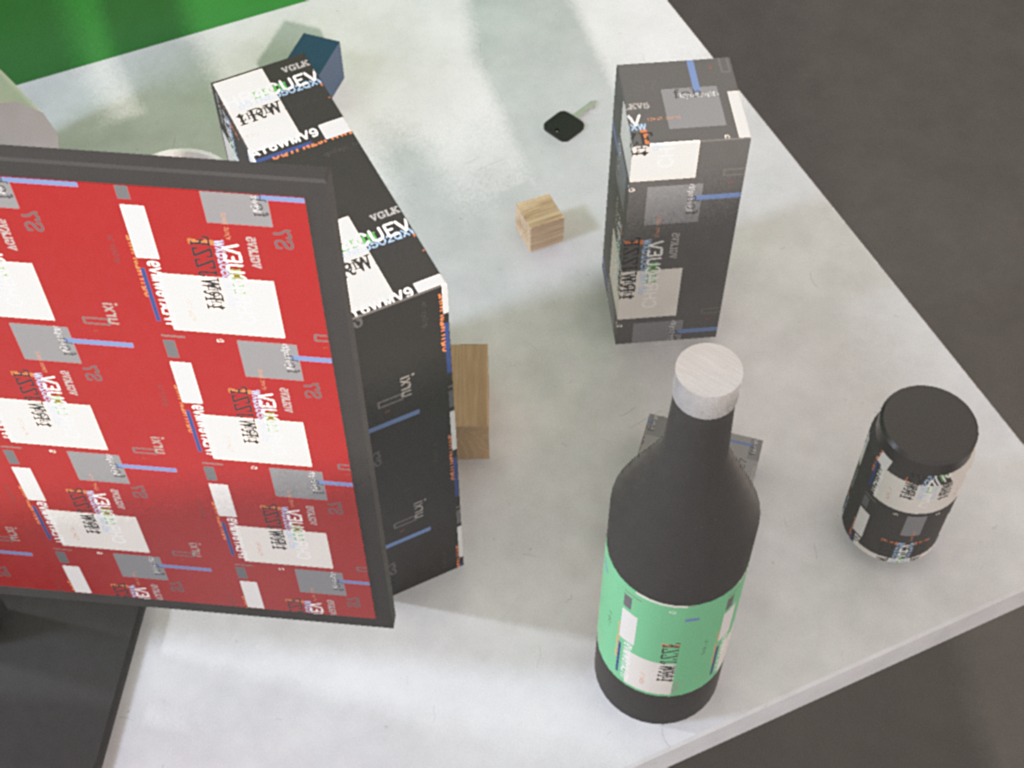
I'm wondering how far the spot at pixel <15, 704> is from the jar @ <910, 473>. about 54.5 cm
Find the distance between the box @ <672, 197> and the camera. about 91.6 cm
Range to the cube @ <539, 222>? about 106.7 cm
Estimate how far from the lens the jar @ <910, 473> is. about 85.1 cm
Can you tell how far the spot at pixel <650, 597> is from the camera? about 74.5 cm
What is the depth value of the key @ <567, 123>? about 116.2 cm
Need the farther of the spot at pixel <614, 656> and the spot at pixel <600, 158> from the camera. the spot at pixel <600, 158>
